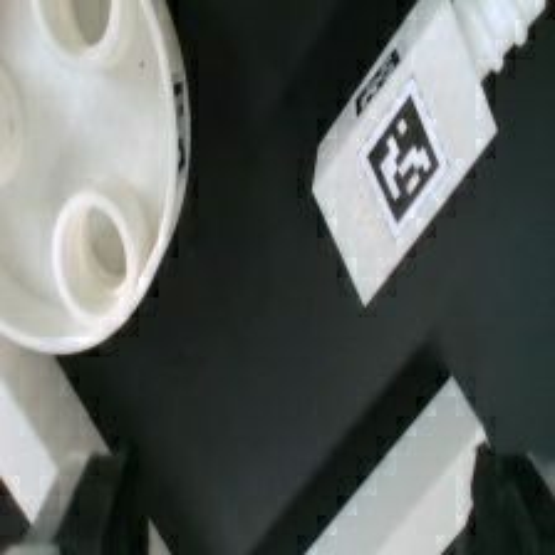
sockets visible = YES
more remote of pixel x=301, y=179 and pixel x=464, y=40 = pixel x=301, y=179
